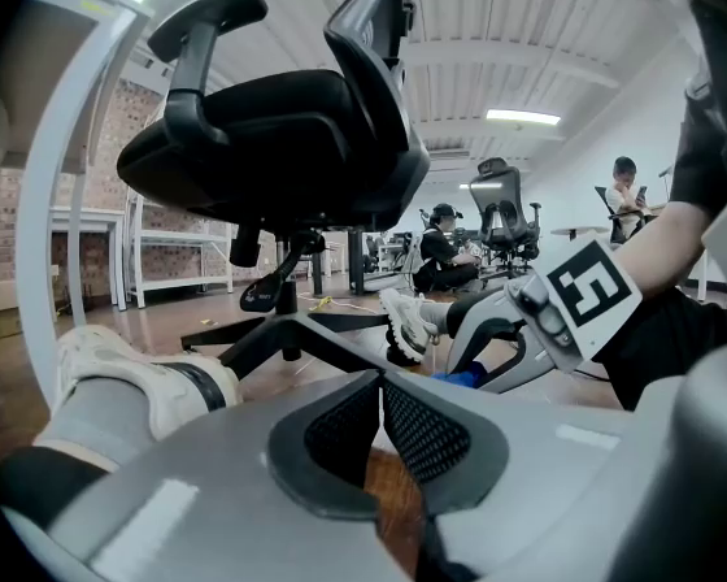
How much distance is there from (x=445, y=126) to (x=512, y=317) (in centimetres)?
420.0

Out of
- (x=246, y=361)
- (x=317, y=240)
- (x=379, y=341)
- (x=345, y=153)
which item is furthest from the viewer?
(x=379, y=341)

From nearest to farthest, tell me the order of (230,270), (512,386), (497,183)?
(512,386), (497,183), (230,270)

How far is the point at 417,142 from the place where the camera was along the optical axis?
0.240m

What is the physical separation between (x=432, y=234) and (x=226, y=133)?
1624 millimetres

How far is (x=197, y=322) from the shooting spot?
891 millimetres

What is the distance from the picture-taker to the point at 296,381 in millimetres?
445

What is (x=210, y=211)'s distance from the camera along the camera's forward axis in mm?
329

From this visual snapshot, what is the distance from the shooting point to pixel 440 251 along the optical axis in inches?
60.55

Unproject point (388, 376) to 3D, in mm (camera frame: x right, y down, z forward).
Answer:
(14, 48, 105)

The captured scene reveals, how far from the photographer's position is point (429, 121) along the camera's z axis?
2.738 metres

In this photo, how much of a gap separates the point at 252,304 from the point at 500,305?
0.271 meters

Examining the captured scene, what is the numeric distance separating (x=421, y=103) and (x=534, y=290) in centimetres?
383.5

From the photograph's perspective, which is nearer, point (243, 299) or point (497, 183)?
point (243, 299)

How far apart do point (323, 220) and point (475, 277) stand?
1.597 m

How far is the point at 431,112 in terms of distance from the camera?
2486 mm

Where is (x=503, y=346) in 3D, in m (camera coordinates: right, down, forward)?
(0.436, 0.183, 0.526)

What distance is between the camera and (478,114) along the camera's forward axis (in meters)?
2.326

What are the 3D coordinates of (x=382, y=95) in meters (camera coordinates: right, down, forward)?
(0.017, -0.220, 0.159)

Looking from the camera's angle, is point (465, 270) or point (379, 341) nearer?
point (379, 341)

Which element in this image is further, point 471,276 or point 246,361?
point 471,276

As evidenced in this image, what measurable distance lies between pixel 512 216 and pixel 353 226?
5.737 ft

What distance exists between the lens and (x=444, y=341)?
626mm
